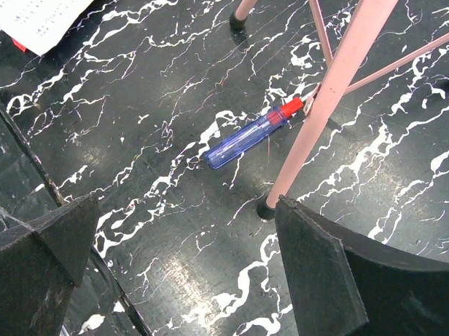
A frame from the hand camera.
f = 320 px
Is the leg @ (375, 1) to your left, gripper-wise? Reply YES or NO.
NO
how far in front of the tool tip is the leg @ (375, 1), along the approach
approx. 62 mm
